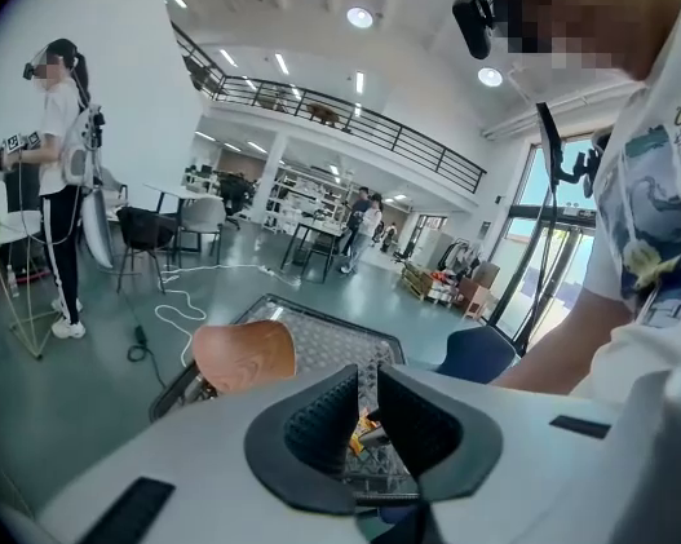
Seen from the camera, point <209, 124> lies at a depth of 4.278 m.
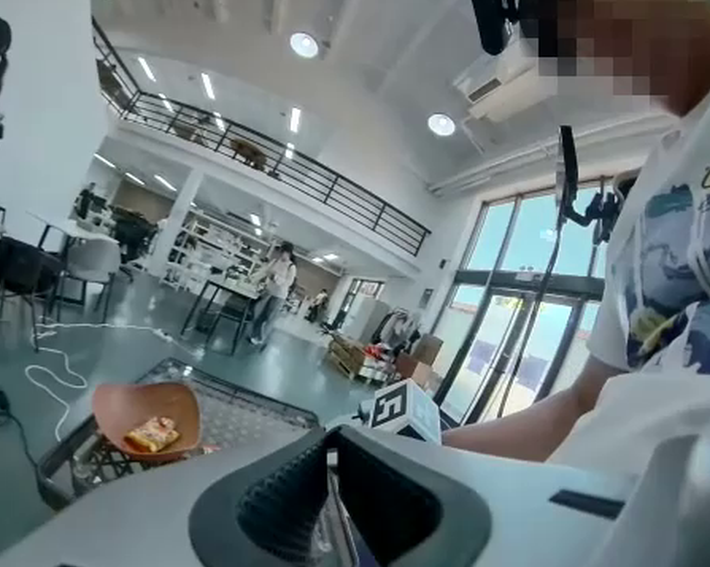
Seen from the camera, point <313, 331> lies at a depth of 5.267 m.
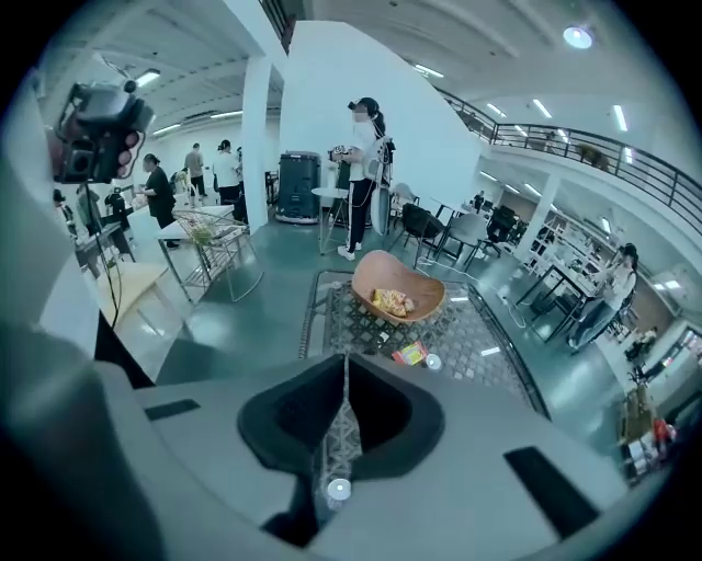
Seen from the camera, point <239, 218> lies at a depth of 2.351 m.
